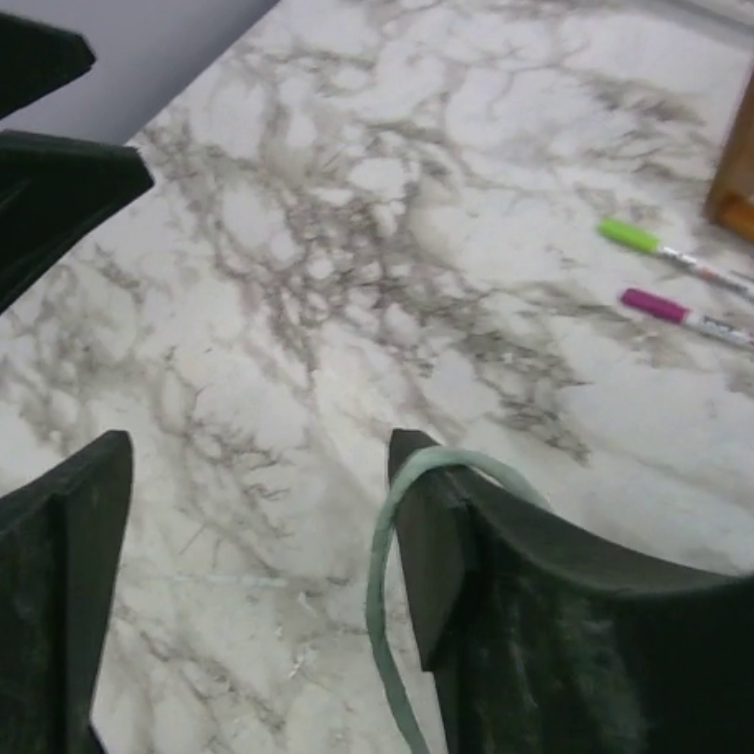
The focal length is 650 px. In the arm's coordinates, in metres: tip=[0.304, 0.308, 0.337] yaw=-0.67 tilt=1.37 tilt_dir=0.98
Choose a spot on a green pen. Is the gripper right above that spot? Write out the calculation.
Green pen: at (629, 235)
Spot straight below the gripper: (430, 600)
Offset right in the image ≈ 0.167 m
Offset up in the image ≈ 0.233 m
Image right, in the arm's axes = (cos(yaw), sin(yaw)) = (cos(-0.67), sin(-0.67)) = (0.784, -0.621)
Image up, in the arm's axes = (-sin(yaw), cos(yaw)) = (0.621, 0.784)
Move = offset right * image right + offset up * image up = 0.167 * (0.784, -0.621) + 0.233 * (0.621, 0.784) = (0.276, 0.079) m
Goal = tip + move = (0.304, 0.308) + (0.276, 0.079) = (0.580, 0.387) m
Distance to move = sqrt(0.276^2 + 0.079^2) = 0.287 m
Lined up (within 0.02 m)? 0.287 >= 0.02, so no
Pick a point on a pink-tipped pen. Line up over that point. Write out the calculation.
Pink-tipped pen: at (637, 299)
Spot straight below the gripper: (430, 600)
Offset right in the image ≈ 0.161 m
Offset up in the image ≈ 0.183 m
Image right, in the arm's axes = (cos(yaw), sin(yaw)) = (cos(-0.67), sin(-0.67)) = (0.784, -0.621)
Image up, in the arm's axes = (-sin(yaw), cos(yaw)) = (0.621, 0.784)
Move = offset right * image right + offset up * image up = 0.161 * (0.784, -0.621) + 0.183 * (0.621, 0.784) = (0.240, 0.043) m
Goal = tip + move = (0.304, 0.308) + (0.240, 0.043) = (0.544, 0.351) m
Distance to move = sqrt(0.240^2 + 0.043^2) = 0.244 m
Lined up before moving (within 0.02 m)? 0.244 >= 0.02, so no
